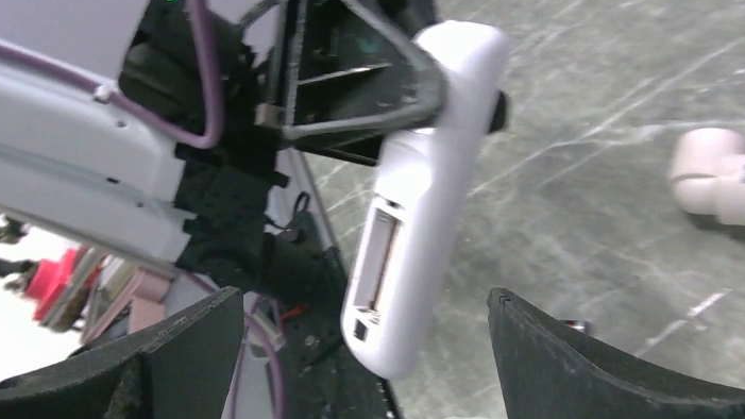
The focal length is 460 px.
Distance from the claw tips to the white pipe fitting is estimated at 20.5 cm.
